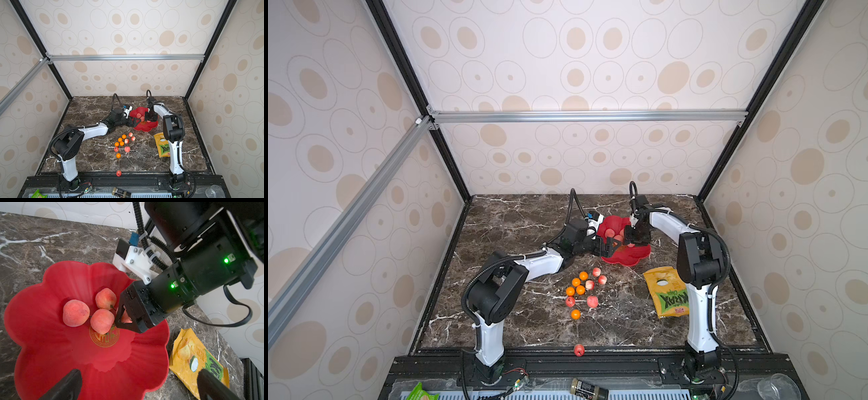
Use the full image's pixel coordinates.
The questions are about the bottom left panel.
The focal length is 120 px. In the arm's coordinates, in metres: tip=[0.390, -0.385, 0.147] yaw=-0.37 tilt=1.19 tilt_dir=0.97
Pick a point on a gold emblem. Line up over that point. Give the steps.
Gold emblem: at (104, 339)
Going straight down, the gripper lands at: (101, 389)
Offset right in the picture ≈ -0.003 m
Offset up in the picture ≈ 0.077 m
Picture right, in the arm's axes = (cos(yaw), sin(yaw)) = (cos(-0.37), sin(-0.37)) = (0.932, -0.362)
Picture up, in the arm's axes = (-sin(yaw), cos(yaw)) = (0.362, 0.932)
Move = offset right × picture right + offset up × picture up = -0.003 × (0.932, -0.362) + 0.077 × (0.362, 0.932) = (0.025, 0.073) m
Goal = tip + move = (0.390, -0.385) + (0.025, 0.073) = (0.415, -0.312) m
Distance to move = √(0.025² + 0.073²) = 0.077 m
Lined up already (within 0.02 m)? 0.077 ≥ 0.02, so no
